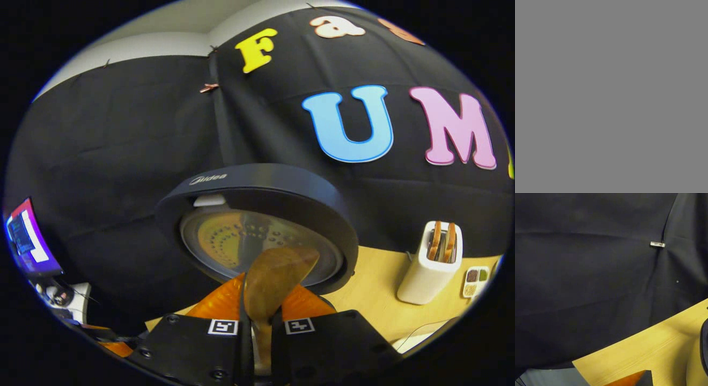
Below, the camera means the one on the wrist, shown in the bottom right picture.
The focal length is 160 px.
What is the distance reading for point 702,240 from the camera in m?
0.747

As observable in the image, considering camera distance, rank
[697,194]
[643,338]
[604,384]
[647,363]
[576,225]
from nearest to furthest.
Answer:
1. [604,384]
2. [647,363]
3. [643,338]
4. [576,225]
5. [697,194]

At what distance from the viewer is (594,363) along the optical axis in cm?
33.7

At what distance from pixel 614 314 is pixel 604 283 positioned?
0.236 metres

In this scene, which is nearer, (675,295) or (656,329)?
(656,329)

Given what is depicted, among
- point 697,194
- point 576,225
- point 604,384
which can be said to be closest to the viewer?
point 604,384

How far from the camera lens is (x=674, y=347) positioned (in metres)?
0.387

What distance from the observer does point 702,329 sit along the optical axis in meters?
0.267

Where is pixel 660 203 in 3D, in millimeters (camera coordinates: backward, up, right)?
(-752, 556, 206)

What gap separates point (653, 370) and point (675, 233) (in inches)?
33.22

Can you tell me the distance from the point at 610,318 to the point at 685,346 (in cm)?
56.9

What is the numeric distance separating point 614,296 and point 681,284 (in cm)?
40.4

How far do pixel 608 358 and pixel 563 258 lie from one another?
0.467 metres

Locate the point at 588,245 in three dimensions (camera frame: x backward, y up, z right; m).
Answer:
(-0.678, 0.209, -0.118)

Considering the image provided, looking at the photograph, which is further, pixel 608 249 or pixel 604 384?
pixel 608 249

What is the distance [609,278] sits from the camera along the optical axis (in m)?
0.806

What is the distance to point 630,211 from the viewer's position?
697 mm

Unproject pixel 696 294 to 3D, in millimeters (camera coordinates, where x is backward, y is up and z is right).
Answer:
(-810, -30, 482)

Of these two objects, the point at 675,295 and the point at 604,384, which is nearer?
the point at 604,384

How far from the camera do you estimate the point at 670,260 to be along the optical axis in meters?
0.890

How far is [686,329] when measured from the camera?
45.9 centimetres

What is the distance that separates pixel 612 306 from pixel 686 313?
44.0 cm

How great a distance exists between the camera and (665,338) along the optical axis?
0.420m
